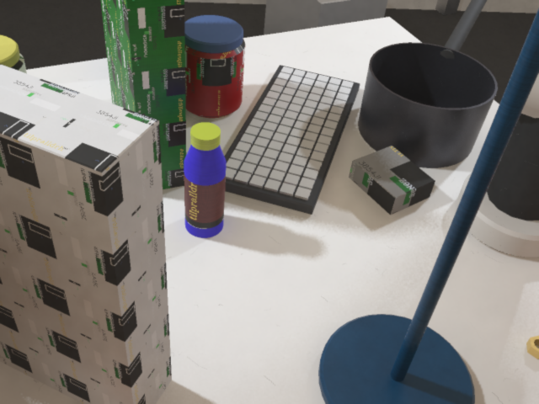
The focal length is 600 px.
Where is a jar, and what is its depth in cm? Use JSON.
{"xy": [213, 66], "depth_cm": 77.9}
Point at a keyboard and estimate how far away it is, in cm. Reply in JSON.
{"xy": [290, 139], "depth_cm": 79.2}
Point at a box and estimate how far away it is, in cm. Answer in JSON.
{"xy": [391, 179], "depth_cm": 72.9}
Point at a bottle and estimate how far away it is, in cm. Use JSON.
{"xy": [205, 182], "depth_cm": 61.5}
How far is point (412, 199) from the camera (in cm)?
73.0
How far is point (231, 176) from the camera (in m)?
0.727
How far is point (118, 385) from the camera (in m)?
0.460
